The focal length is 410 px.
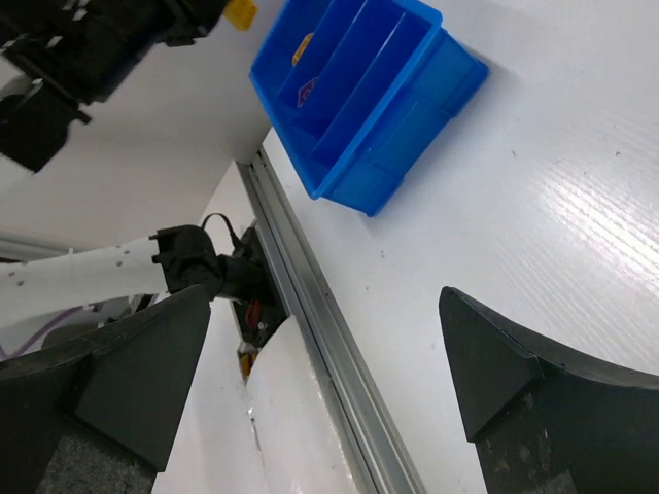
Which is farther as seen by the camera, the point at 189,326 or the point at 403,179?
the point at 403,179

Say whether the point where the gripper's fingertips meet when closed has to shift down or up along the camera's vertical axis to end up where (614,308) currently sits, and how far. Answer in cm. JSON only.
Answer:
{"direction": "down", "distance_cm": 2.2}

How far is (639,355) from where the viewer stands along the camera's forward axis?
0.240 metres

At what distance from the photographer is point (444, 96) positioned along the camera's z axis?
0.374 meters

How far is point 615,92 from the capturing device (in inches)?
11.30

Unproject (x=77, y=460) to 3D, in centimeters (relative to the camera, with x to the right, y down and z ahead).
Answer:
(-5.0, 4.1, 7.6)

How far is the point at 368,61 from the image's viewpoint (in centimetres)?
49.9

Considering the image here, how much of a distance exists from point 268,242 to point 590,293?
1.455 ft

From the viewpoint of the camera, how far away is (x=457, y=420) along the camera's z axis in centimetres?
31.8

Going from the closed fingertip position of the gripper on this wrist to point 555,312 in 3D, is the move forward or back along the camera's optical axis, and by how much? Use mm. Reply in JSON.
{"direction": "forward", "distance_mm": 133}

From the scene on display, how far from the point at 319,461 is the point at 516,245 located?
29.5 centimetres

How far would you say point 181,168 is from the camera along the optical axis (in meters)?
0.764

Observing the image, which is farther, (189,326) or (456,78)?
(456,78)

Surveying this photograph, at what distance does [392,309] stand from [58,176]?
646mm

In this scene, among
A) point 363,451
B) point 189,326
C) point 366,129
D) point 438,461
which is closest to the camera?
point 189,326

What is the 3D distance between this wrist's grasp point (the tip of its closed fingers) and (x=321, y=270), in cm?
35.4

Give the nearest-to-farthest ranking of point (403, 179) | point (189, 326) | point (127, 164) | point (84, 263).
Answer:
point (189, 326) → point (403, 179) → point (84, 263) → point (127, 164)

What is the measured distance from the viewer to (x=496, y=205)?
0.338 meters

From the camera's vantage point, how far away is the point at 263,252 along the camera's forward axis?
61.2cm

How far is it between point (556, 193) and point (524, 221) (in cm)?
3.0

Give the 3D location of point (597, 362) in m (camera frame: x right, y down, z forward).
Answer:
(0.052, 0.024, 0.079)

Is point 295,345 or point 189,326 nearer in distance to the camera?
point 189,326

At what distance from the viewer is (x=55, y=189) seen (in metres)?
0.711

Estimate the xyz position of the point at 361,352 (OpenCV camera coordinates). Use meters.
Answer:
(0.024, 0.112, 0.417)

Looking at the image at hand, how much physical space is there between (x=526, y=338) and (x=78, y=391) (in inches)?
3.73

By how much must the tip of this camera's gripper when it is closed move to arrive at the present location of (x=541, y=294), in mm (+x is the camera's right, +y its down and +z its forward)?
(154, 18, 144)

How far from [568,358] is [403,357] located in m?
0.305
